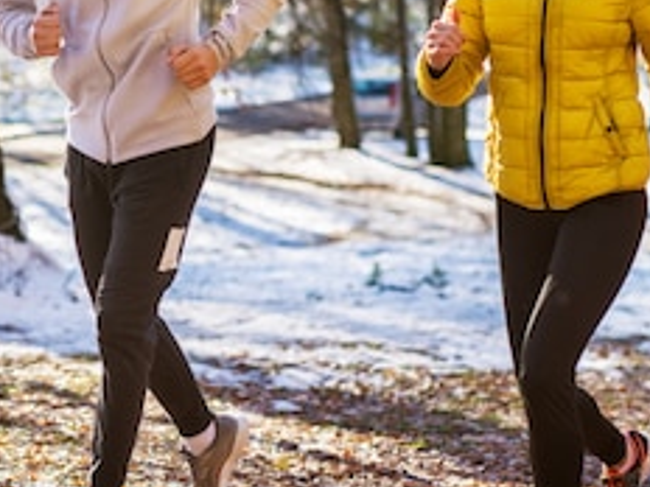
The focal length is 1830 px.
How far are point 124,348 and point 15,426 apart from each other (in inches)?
97.7

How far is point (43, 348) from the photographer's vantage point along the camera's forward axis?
943 centimetres

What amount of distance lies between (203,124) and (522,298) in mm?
943

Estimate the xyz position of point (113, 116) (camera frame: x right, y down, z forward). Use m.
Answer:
(-0.55, -0.33, 4.74)

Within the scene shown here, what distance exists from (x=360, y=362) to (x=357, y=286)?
3446mm

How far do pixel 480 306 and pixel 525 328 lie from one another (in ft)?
23.5

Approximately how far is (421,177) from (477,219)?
3882 millimetres

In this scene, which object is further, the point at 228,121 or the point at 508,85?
the point at 228,121

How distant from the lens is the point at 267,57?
120 ft

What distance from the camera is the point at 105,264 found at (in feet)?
15.7

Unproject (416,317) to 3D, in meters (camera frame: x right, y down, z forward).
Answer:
(0.56, 0.46, 11.45)

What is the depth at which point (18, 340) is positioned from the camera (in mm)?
9678

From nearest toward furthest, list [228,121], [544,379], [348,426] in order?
[544,379] < [348,426] < [228,121]

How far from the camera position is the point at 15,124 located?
32900 millimetres

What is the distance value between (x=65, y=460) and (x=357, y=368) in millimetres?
3020

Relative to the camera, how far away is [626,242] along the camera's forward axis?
453 centimetres

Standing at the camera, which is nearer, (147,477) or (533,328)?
(533,328)

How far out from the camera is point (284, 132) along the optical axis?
103 ft

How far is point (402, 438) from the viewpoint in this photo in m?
7.37

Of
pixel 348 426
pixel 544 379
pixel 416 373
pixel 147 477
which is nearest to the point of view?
pixel 544 379

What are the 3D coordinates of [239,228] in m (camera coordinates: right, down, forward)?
(-0.89, -0.16, 19.12)

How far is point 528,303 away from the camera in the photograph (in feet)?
15.4

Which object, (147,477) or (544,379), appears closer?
(544,379)
